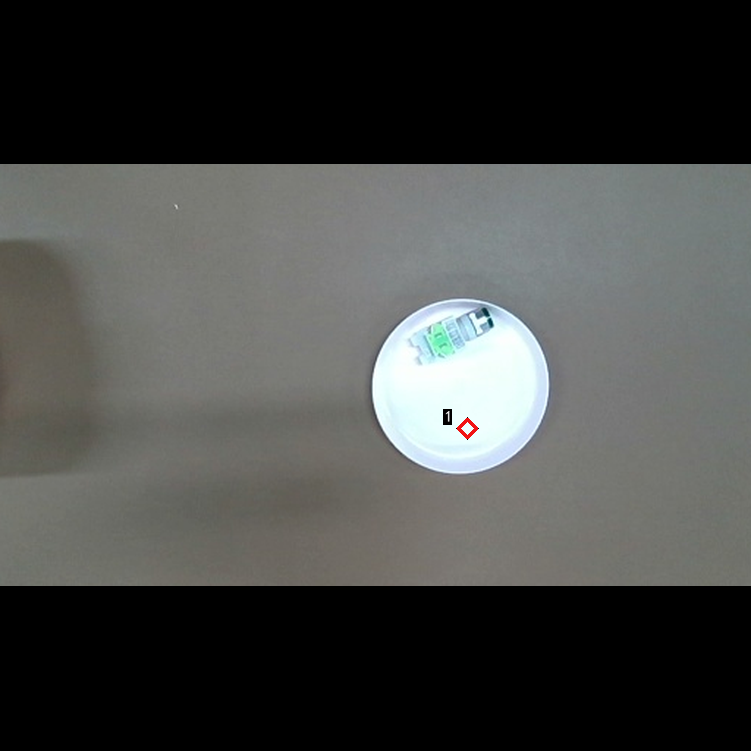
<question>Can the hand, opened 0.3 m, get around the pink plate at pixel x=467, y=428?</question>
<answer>yes</answer>
